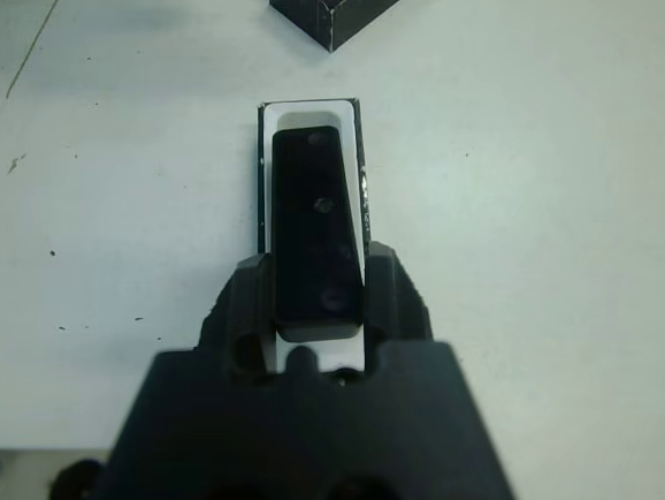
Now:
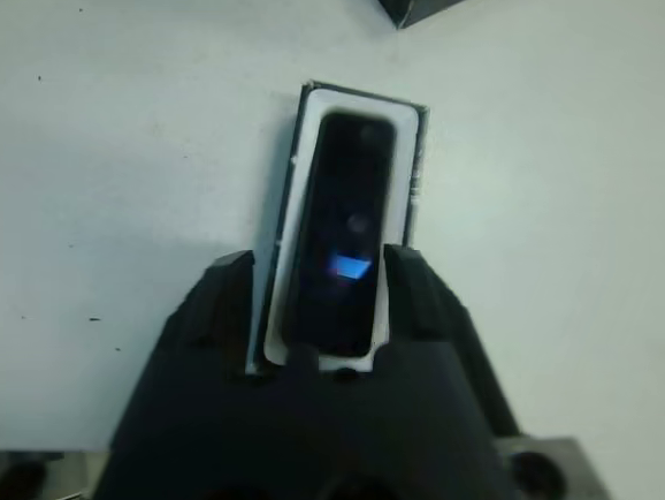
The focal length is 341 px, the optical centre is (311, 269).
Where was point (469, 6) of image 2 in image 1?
[386, 17]
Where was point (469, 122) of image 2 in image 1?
[407, 104]
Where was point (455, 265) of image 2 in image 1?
[421, 220]
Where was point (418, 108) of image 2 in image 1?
[351, 100]
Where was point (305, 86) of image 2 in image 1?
[260, 108]
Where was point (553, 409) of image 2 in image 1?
[553, 329]
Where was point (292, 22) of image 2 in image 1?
[247, 71]
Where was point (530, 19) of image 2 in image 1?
[442, 10]
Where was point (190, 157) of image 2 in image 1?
[188, 185]
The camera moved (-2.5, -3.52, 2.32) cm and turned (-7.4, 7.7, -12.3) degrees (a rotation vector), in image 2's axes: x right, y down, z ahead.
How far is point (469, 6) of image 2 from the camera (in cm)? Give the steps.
In image 1: (386, 17)
Lens distortion: small
Corrected for the turn = (386, 17) rotated by (7.4, -7.7, 12.3) degrees = (405, -29)
Parallax in x = 405 - 469 = -64 px
Pixels from centre = 405 - 311 = 94 px
Depth = (focal length * move right - pixels from centre * move ahead) / parallax = (341 * (-2.5) - 94 * 2.32) / (-64) = (-852.5 - 218.08) / (-64) = -1070.58 / (-64) = 16.7 cm
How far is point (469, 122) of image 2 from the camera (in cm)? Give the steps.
In image 1: (407, 104)
Lens distortion: small
Corrected for the turn = (407, 104) rotated by (7.4, -7.7, 12.3) degrees = (403, 74)
Parallax in x = 403 - 469 = -66 px
Pixels from centre = 403 - 311 = 92 px
Depth = (focal length * move right - pixels from centre * move ahead) / parallax = (341 * (-2.5) - 92 * 2.32) / (-66) = (-852.5 - 213.44) / (-66) = -1065.94 / (-66) = 16.2 cm
